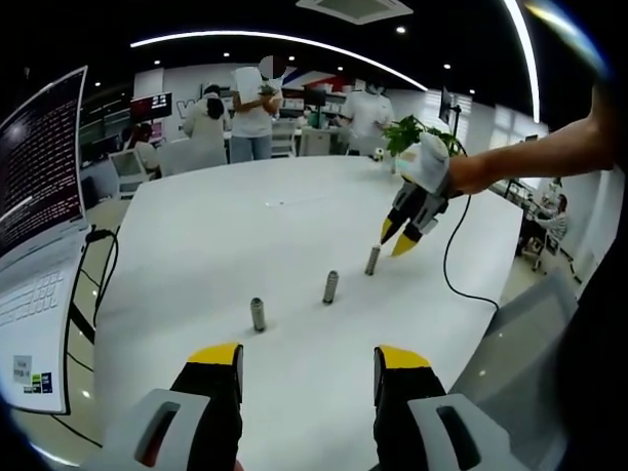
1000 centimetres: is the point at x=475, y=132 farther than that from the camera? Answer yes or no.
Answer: no
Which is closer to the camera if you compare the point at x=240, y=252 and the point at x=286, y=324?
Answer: the point at x=286, y=324
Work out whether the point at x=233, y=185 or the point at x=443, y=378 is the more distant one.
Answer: the point at x=233, y=185
